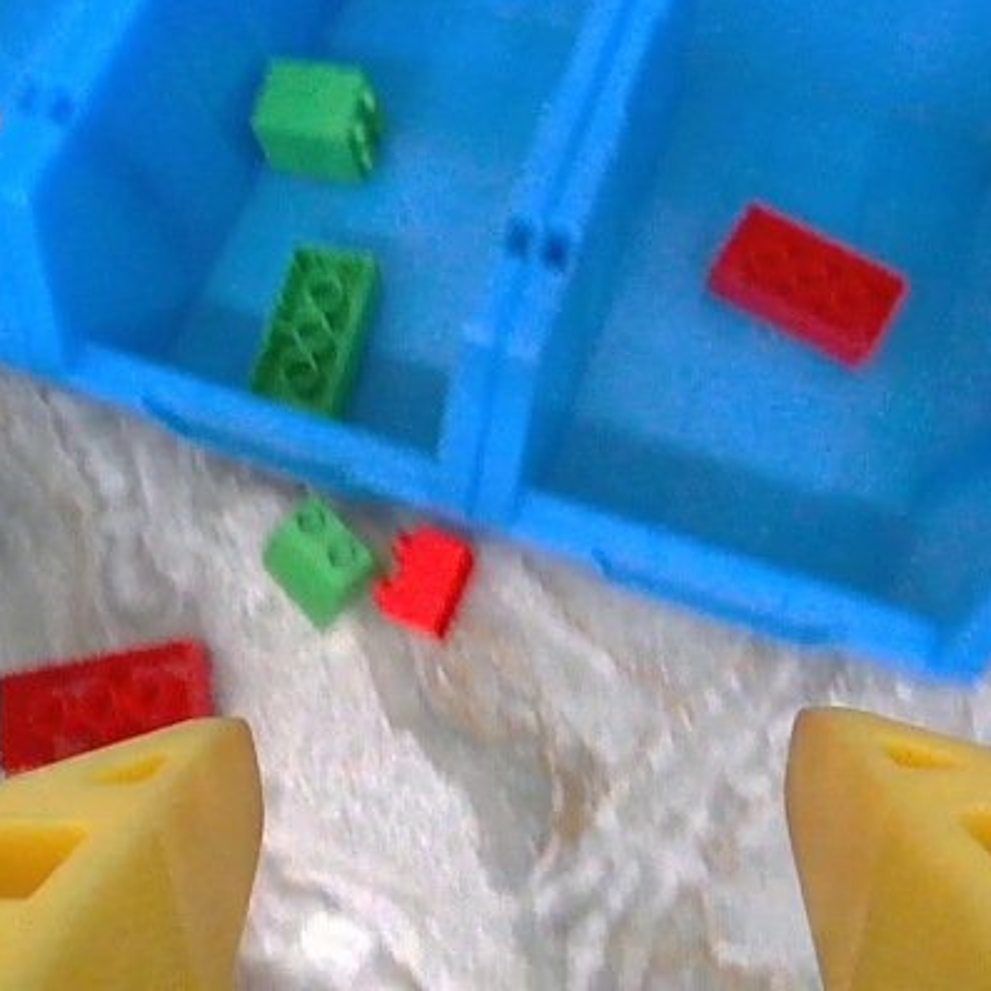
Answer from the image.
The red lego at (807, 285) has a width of 35 millimetres.
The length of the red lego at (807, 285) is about 64 millimetres.
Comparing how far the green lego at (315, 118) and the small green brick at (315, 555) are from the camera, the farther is the green lego.
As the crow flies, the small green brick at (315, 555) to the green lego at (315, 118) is 166 millimetres.
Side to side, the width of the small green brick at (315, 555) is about 34 millimetres.
